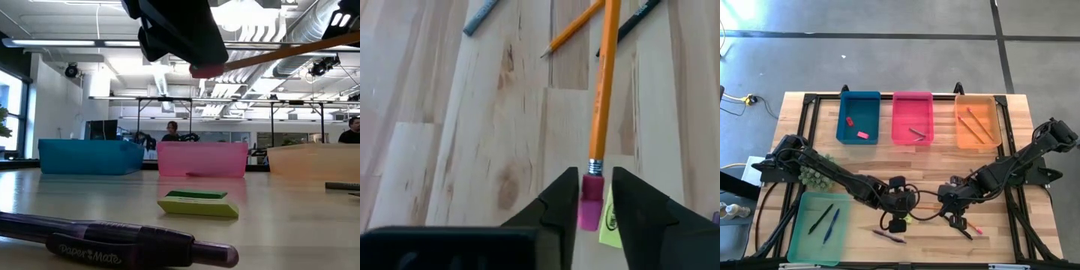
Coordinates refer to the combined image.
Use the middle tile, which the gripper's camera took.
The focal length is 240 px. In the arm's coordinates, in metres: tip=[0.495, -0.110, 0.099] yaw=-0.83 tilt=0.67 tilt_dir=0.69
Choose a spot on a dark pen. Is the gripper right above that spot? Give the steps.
Dark pen: pixel (630, 25)
Where the gripper would land: (599, 179)
Error right in the picture ≈ 0.051 m
Error up in the picture ≈ 0.179 m
Picture right, in the arm's axes = (cos(yaw), sin(yaw)) = (cos(-0.83), sin(-0.83)) = (0.675, -0.738)
Picture up, in the arm's axes = (-sin(yaw), cos(yaw)) = (0.738, 0.675)
Move = error right × picture right + error up × picture up = 0.051 × (0.675, -0.738) + 0.179 × (0.738, 0.675) = (0.167, 0.083) m
Goal = tip + move = (0.495, -0.110) + (0.167, 0.083) = (0.662, -0.027) m
Length of the move = √(0.167² + 0.083²) = 0.186 m
Lined up (within 0.02 m)? 0.186 ≥ 0.02, so no
